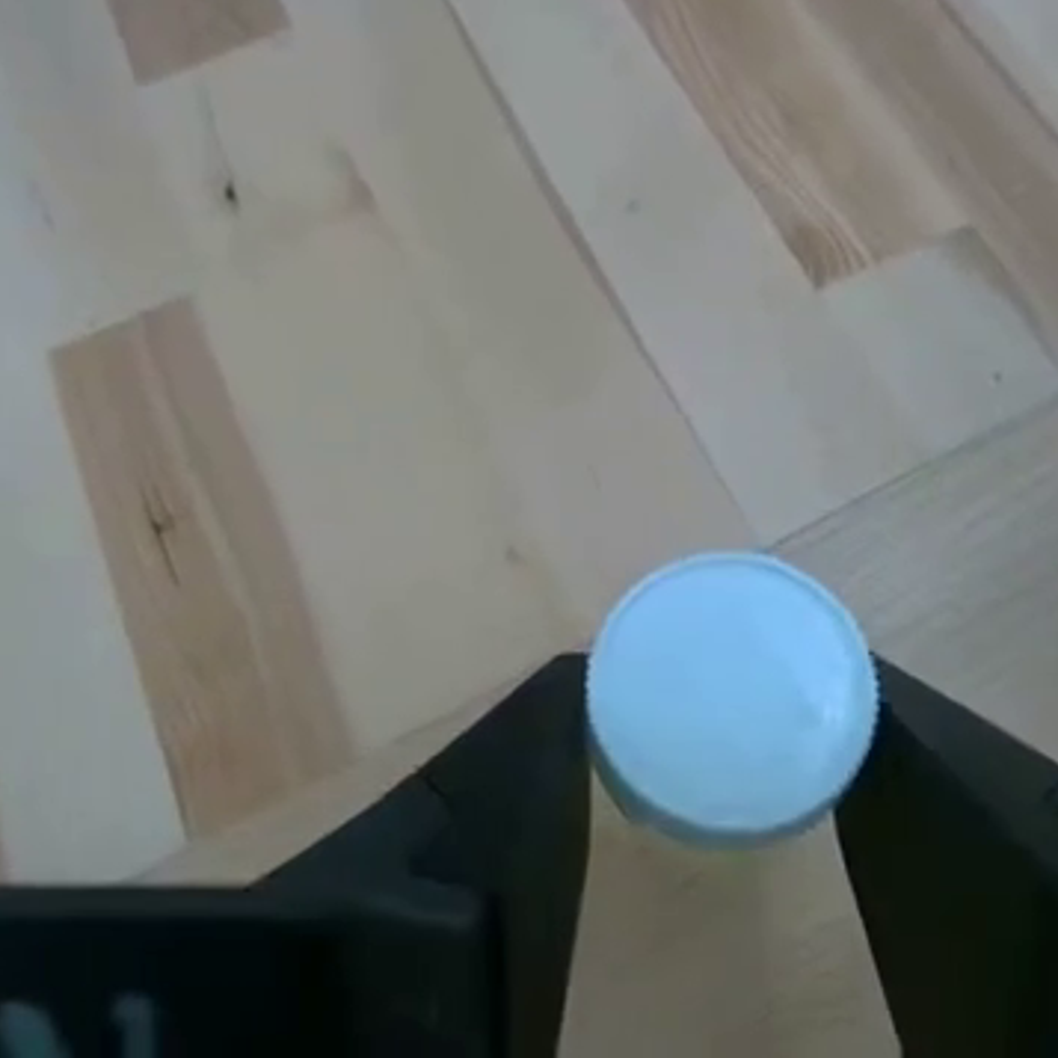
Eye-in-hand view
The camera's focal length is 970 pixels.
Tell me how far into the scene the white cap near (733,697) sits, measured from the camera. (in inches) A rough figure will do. The depth is 4 in.
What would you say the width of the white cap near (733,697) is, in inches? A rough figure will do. Just about 1 in.
